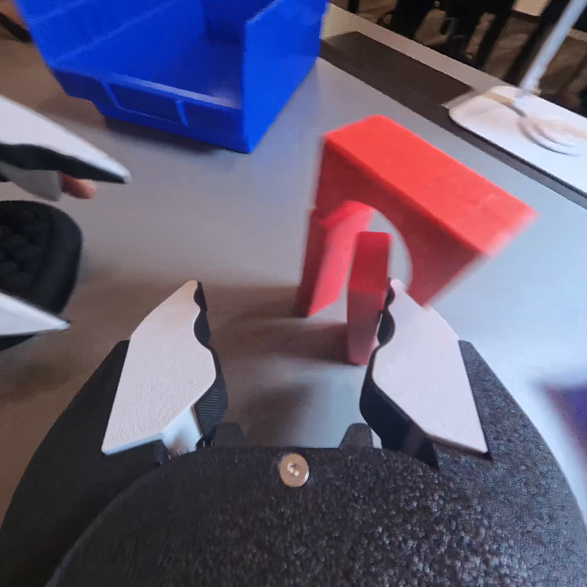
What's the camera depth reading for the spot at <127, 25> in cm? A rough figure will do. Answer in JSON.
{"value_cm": 29}
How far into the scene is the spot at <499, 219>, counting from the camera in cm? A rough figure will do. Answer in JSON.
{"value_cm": 7}
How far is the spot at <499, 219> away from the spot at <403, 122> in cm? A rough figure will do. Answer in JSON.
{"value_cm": 33}
